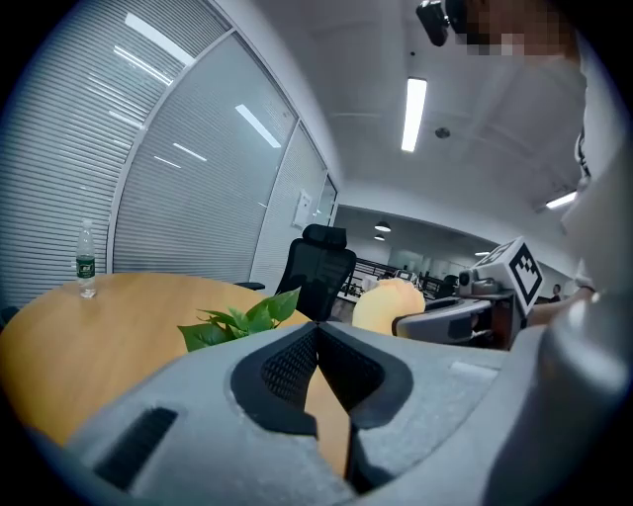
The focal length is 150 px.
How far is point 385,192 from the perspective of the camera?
3.136 m

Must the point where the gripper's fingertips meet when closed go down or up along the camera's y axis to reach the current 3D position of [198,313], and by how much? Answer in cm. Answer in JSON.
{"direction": "down", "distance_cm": 16.6}

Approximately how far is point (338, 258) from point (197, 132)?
1.220 m

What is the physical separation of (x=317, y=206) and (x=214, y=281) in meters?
2.132

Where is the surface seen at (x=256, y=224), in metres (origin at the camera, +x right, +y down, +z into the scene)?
(-0.564, -0.242, 1.340)

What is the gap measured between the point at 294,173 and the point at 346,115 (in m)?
1.406

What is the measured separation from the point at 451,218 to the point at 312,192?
3070 mm

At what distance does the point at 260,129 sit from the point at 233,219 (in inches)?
31.62

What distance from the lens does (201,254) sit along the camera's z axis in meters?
0.885

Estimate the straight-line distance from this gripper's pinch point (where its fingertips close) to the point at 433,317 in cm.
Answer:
10.4

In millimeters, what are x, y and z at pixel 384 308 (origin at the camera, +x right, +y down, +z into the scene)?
(79, 68, 159)

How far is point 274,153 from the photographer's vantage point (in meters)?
1.268

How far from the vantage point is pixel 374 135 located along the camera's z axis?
7.298 feet

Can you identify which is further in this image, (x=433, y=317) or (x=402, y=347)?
(x=433, y=317)

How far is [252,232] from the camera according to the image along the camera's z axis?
4.318 ft

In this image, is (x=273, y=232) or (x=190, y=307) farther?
(x=273, y=232)

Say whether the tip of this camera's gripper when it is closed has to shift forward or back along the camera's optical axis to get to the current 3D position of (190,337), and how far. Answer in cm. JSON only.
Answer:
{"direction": "forward", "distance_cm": 5.8}

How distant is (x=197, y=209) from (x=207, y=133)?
1.590 ft

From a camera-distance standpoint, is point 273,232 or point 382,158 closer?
point 273,232

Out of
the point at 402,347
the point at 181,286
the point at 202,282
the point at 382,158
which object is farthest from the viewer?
the point at 382,158

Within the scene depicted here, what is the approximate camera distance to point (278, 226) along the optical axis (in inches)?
65.04

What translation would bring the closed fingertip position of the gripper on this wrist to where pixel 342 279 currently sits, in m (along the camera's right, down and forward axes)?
(0.165, 0.139, 0.867)

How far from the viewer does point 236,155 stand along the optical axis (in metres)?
0.925

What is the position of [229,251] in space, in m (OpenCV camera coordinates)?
(-0.706, 0.009, 1.120)

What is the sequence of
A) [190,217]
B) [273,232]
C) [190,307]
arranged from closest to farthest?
[190,307] → [190,217] → [273,232]

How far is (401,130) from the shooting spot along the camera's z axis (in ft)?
6.159

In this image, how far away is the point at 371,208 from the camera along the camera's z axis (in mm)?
3219
